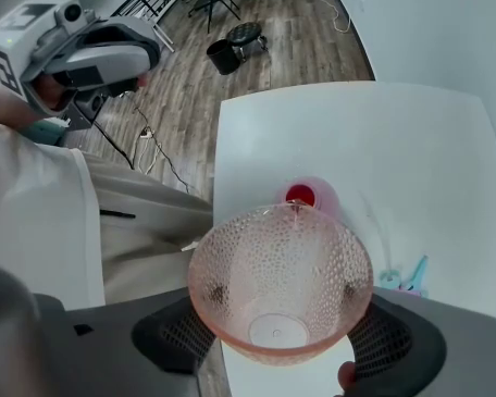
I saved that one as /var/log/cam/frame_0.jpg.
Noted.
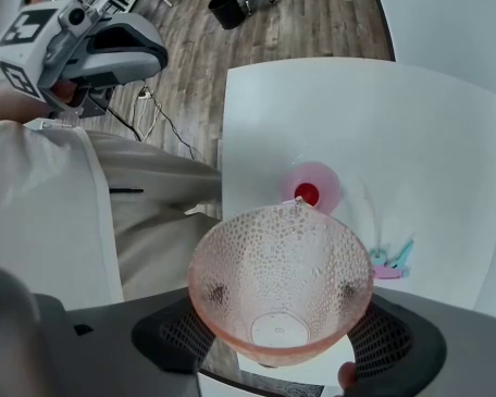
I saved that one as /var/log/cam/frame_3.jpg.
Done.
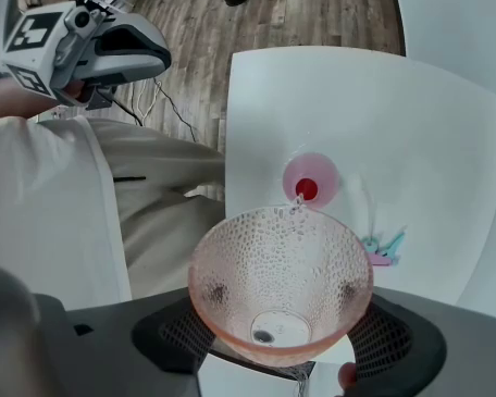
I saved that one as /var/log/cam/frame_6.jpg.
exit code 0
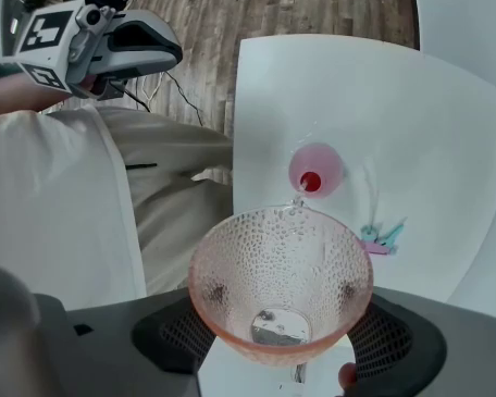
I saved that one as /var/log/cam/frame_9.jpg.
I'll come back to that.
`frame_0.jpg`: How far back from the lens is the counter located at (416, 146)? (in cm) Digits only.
18.1

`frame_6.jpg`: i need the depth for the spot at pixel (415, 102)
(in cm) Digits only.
16.9

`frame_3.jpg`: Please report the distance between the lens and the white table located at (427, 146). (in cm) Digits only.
17.0

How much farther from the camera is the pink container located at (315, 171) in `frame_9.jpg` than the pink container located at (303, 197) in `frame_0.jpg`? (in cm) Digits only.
3.5

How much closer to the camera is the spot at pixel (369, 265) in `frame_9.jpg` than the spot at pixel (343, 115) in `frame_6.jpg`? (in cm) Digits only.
17.3

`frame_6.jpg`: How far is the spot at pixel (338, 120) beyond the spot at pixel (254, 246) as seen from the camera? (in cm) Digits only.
13.9

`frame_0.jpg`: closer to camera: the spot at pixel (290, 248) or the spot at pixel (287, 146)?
spot at pixel (290, 248)

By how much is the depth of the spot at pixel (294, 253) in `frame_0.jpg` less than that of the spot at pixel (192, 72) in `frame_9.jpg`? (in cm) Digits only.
107.8

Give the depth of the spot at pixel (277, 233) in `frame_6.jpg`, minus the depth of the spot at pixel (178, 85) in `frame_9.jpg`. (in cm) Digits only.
-116.3

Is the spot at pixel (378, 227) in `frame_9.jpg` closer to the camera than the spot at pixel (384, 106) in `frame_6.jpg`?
Nope

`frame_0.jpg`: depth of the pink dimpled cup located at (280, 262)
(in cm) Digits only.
9.7

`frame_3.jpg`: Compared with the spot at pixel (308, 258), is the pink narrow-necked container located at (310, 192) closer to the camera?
Nope

